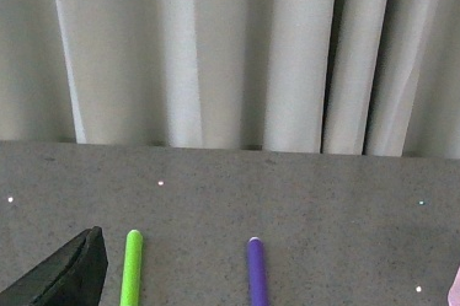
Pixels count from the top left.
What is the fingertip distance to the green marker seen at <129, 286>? around 372 millimetres
